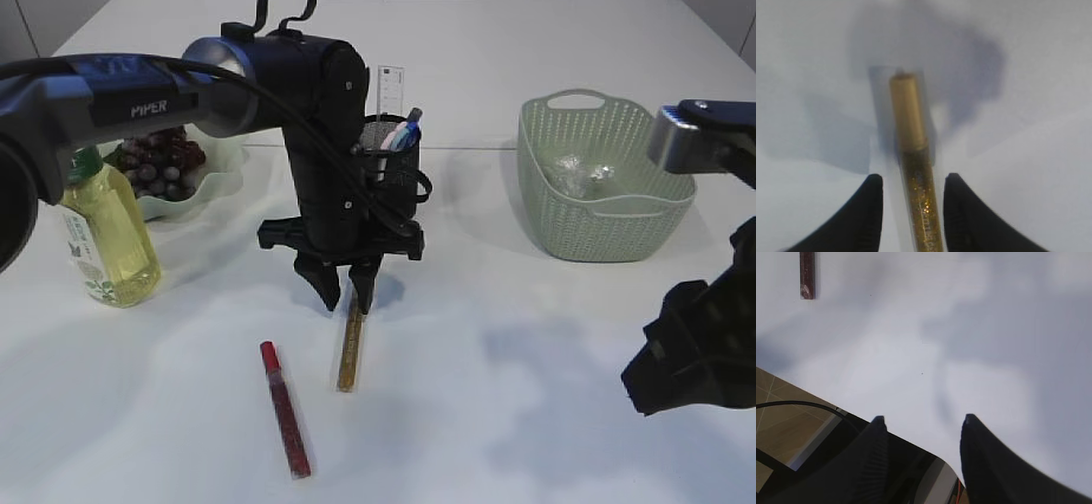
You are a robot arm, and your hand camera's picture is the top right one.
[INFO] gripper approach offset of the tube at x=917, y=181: 0.008 m.
